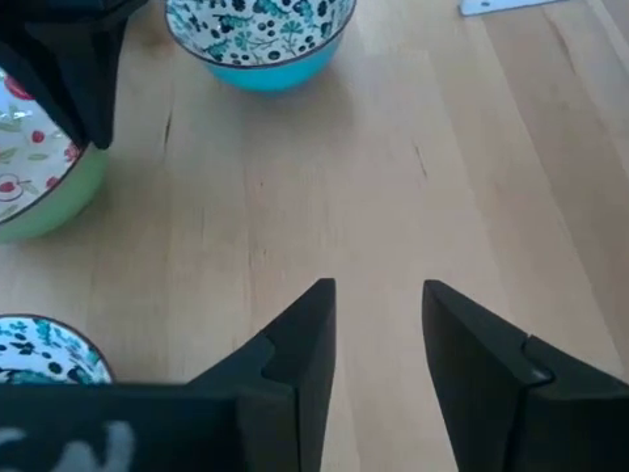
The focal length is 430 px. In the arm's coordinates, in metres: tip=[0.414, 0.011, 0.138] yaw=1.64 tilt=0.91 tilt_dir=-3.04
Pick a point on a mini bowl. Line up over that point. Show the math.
Mini bowl: pixel (15, 349)
Where the gripper would land: (369, 402)
Error right in the picture: about -0.162 m
Error up in the picture: about 0.016 m
Picture right, in the arm's axes = (cos(yaw), sin(yaw)) = (cos(1.64), sin(1.64)) = (-0.069, 0.998)
Picture up, in the arm's axes = (-sin(yaw), cos(yaw)) = (-0.998, -0.069)
Move = error right * picture right + error up * picture up = -0.162 * (-0.069, 0.998) + 0.016 * (-0.998, -0.069) = (-0.005, -0.163) m
New position = tip + move = (0.414, 0.011) + (-0.005, -0.163) = (0.409, -0.152) m
Length of the move = sqrt((-0.005)^2 + (-0.163)^2) = 0.163 m
Already lined up (within 0.02 m)? 0.163 >= 0.02, so no
